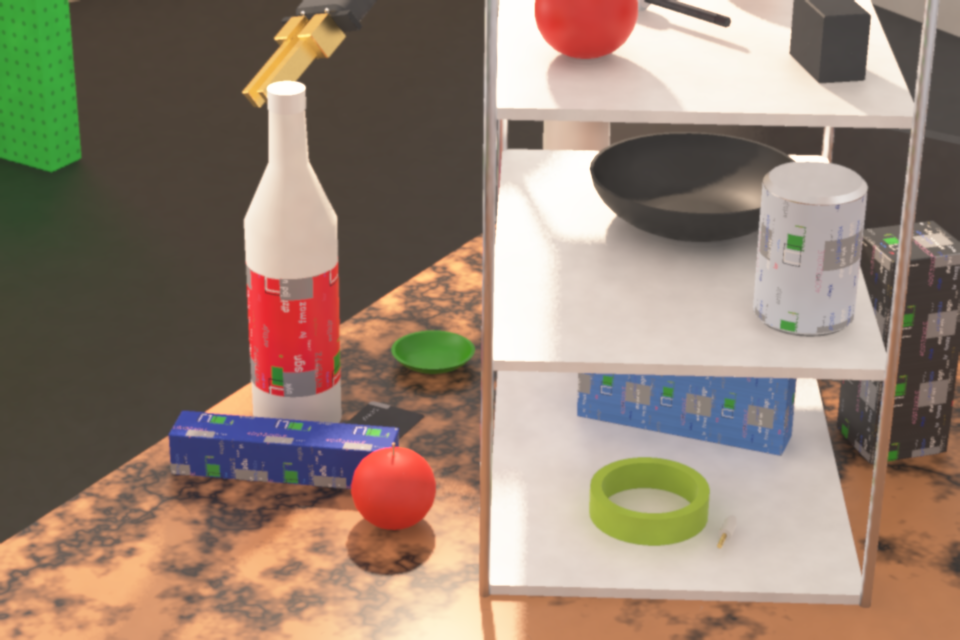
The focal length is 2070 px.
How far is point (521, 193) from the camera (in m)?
1.727
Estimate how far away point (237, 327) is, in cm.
348.5
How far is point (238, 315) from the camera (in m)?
3.525
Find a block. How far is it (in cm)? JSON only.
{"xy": [831, 39], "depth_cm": 140.7}
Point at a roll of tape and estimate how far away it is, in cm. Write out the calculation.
Position in the image: (643, 522)
Opposite edges: (589, 501), (708, 501)
Size in pixels = 708 - 589 = 119 px
Actual size ≈ 9.2 cm
Depth = focal length · actual size / size in pixels = 2070 · 9.2 / 119 = 160.0 cm
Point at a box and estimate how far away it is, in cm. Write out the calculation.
Position in the image: (273, 448)
Opposite edges: (169, 442), (365, 457)
Size in pixels = √((365 - 169)² + (457 - 442)²) = 197 px
Actual size ≈ 16.2 cm
Depth = focal length · actual size / size in pixels = 2070 · 16.2 / 197 = 170.2 cm
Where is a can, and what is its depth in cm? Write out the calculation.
Position in the image: (809, 248)
Opposite edges: (803, 336), (816, 162)
Size in pixels = √((816 - 803)² + (336 - 162)²) = 174 px
Actual size ≈ 12.6 cm
Depth = focal length · actual size / size in pixels = 2070 · 12.6 / 174 = 149.9 cm
